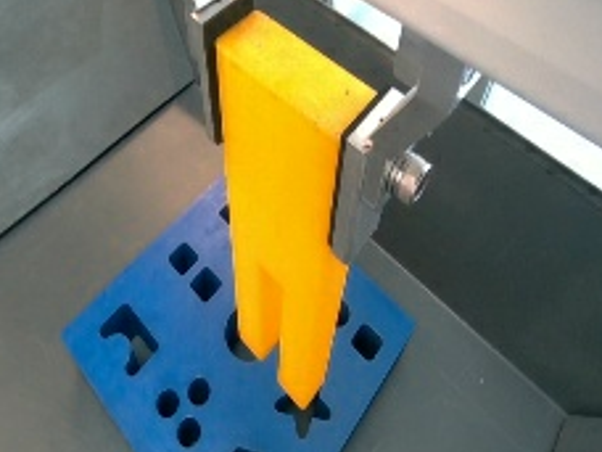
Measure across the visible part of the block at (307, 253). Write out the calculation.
True span ≈ 14.5 cm
Edge pixels: (291, 33), (318, 388)
Span in pixels = √((318 − 291)² + (388 − 33)²) = 356 px
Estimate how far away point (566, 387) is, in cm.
38.3
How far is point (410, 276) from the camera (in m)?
0.457
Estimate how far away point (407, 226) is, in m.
0.443
